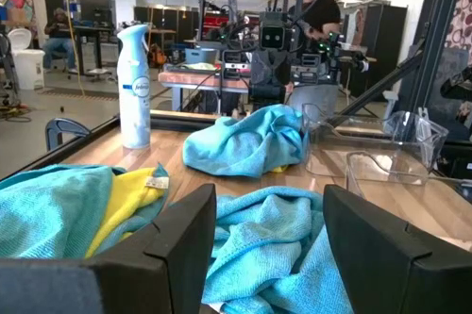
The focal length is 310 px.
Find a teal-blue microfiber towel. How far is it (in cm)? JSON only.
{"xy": [240, 148], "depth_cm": 59.4}
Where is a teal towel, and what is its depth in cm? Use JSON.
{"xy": [32, 218], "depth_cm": 27.7}
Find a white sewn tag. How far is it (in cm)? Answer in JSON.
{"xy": [156, 182], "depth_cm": 43.2}
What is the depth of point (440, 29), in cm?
65.2
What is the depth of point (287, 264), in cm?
26.3
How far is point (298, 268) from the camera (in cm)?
28.2
